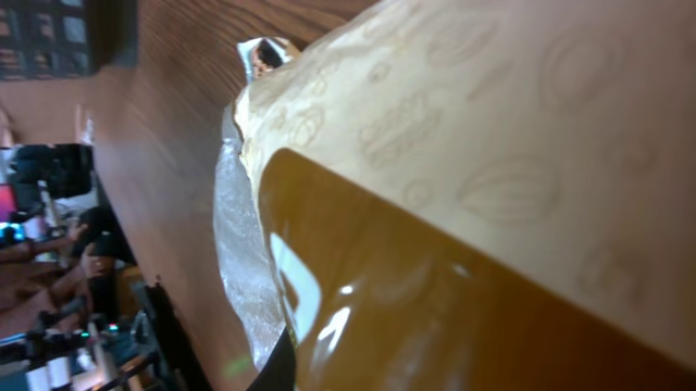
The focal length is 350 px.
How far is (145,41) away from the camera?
34.1cm

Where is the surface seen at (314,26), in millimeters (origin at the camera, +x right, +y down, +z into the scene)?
(-13, -75, 157)

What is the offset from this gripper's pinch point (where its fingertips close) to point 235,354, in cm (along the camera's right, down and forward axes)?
(-9.1, 9.9, 19.8)

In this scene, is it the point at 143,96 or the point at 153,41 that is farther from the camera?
the point at 143,96

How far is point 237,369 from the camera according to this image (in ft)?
0.962

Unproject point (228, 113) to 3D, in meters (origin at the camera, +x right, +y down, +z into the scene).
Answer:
(-0.077, -0.053, 0.233)

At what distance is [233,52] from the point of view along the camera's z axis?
216mm

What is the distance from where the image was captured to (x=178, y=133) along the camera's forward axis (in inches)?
12.24

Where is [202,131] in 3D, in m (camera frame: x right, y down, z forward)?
(-0.109, -0.048, 0.269)

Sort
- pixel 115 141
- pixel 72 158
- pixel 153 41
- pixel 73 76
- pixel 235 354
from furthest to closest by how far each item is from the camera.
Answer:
pixel 72 158
pixel 115 141
pixel 73 76
pixel 153 41
pixel 235 354

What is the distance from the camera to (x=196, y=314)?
0.356m

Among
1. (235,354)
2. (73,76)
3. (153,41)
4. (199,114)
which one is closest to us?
(199,114)

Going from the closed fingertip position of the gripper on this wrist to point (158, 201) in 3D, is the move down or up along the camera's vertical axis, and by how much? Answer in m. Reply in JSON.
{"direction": "up", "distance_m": 0.027}

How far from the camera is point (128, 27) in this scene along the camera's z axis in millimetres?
348

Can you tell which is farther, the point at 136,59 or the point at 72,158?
the point at 72,158

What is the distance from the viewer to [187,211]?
1.062 ft

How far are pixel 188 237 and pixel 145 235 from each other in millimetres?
181

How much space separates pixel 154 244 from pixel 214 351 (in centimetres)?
18.0

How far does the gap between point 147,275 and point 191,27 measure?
1.245ft

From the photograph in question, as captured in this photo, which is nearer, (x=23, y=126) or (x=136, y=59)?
(x=136, y=59)

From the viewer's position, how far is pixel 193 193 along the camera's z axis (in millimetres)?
306

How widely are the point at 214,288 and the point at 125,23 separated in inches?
10.78

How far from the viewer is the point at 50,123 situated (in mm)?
641

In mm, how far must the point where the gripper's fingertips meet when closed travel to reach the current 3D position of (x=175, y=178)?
294

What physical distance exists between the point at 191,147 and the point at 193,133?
13 mm

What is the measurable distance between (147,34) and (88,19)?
0.159ft
